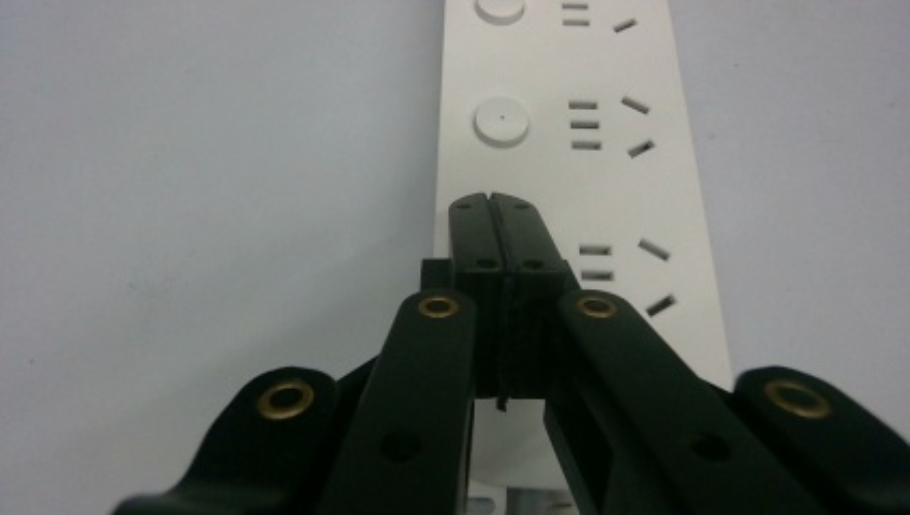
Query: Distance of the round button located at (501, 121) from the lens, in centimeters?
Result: approximately 12.7 cm
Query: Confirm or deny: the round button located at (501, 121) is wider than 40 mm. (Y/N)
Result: N
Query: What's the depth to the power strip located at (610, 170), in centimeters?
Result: approximately 12.4 cm
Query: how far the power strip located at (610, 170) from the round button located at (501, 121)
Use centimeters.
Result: approximately 3.2 cm
